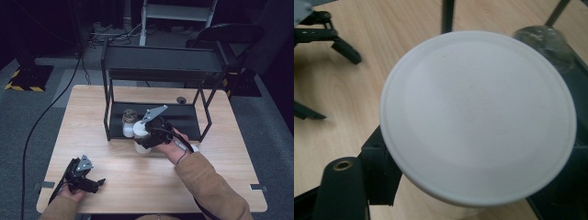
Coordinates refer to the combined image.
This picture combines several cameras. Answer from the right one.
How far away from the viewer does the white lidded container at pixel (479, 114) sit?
7.5 cm

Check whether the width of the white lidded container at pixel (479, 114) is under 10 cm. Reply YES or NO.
YES

